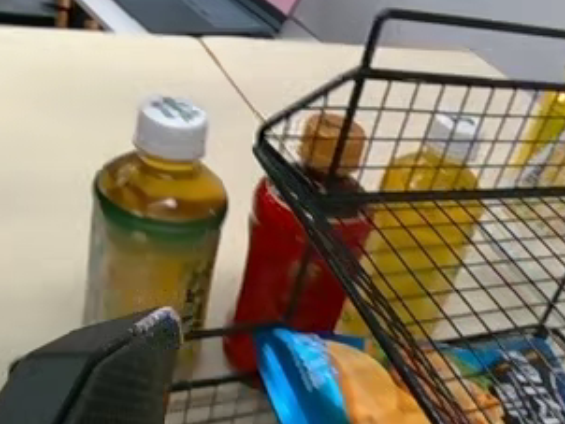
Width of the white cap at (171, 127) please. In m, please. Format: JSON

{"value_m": 0.028}

